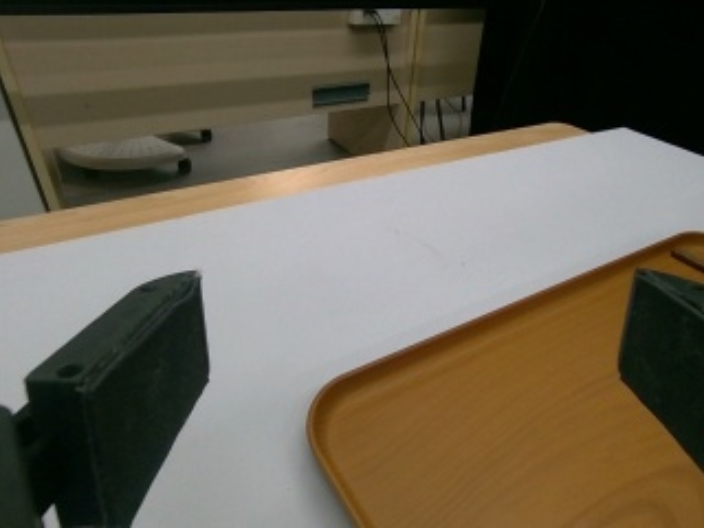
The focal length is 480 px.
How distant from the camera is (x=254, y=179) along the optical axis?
491mm

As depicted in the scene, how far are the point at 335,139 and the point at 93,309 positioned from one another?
1.93 meters

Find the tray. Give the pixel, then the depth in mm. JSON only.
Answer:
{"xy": [509, 438], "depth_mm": 224}

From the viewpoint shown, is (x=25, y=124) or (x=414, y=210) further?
(x=25, y=124)

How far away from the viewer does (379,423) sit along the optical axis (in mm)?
229

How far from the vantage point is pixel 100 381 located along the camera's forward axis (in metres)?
0.06

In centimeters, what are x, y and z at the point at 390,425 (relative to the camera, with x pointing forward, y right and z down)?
(22.8, 1.8, 7.7)

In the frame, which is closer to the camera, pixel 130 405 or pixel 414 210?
pixel 130 405

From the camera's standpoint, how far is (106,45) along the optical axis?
1.14 metres

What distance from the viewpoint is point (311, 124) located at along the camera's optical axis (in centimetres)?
233.3

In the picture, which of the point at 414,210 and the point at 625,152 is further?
the point at 625,152

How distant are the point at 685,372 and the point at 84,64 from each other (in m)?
1.37

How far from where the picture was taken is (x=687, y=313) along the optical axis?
0.08m

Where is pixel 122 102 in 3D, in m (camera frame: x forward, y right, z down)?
(1.228, -0.592, -0.417)

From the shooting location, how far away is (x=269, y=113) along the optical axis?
144.4cm

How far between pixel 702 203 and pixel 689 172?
88 mm

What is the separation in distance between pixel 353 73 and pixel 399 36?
188 mm

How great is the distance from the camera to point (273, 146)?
2.08 meters
